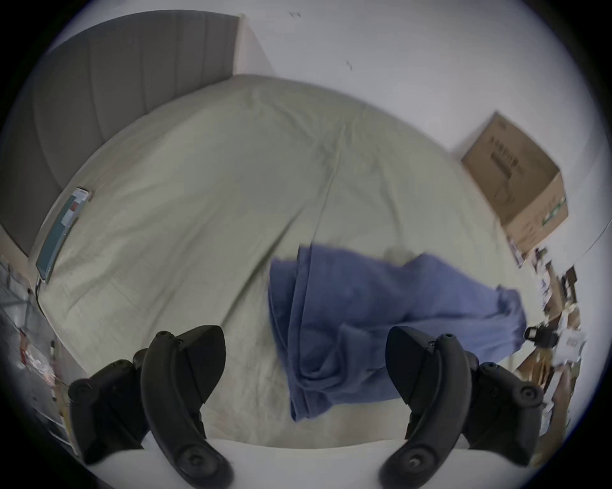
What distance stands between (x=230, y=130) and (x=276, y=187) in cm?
17.2

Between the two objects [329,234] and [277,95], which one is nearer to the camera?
[329,234]

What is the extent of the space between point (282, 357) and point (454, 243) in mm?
356

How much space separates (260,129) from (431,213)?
0.362m

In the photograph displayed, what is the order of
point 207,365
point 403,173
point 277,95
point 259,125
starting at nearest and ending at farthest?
1. point 207,365
2. point 259,125
3. point 403,173
4. point 277,95

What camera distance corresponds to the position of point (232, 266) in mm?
152

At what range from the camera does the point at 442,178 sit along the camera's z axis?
1.444ft

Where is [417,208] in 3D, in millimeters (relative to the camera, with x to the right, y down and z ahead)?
(202, -68, 287)

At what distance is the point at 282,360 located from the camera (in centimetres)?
12.4

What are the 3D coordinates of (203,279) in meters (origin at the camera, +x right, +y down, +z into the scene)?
(-0.089, 0.030, 0.139)

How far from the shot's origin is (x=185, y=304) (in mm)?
124

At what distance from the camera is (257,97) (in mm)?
383

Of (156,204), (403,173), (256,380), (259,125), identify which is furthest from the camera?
(403,173)

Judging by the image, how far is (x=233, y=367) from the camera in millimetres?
113

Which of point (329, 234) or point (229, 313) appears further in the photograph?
point (329, 234)

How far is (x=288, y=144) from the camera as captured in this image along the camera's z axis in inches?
10.76

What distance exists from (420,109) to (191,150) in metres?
1.117

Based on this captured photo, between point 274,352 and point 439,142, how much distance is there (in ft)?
4.286

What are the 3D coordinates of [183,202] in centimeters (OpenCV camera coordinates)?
(-13.7, -4.7, 16.9)

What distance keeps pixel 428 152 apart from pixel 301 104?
1.656ft

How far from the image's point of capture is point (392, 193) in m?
0.282

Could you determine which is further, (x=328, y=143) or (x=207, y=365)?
(x=328, y=143)

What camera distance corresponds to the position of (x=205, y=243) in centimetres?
15.5
